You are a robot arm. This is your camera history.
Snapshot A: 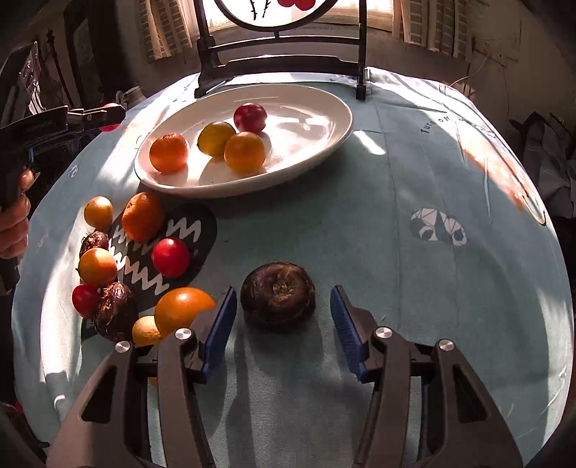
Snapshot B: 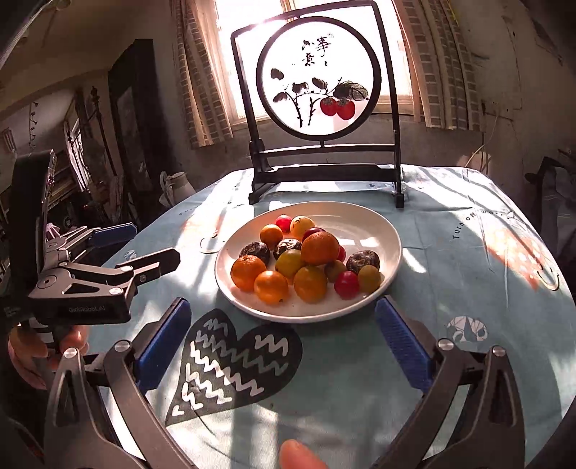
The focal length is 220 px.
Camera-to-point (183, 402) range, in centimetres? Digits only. 16.1
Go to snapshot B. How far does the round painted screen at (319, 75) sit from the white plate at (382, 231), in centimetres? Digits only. 35.0
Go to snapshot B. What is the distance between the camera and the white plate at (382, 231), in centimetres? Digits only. 30.8
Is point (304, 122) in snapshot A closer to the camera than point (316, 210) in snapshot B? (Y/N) Y.
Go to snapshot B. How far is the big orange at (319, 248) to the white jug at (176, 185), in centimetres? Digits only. 103.9
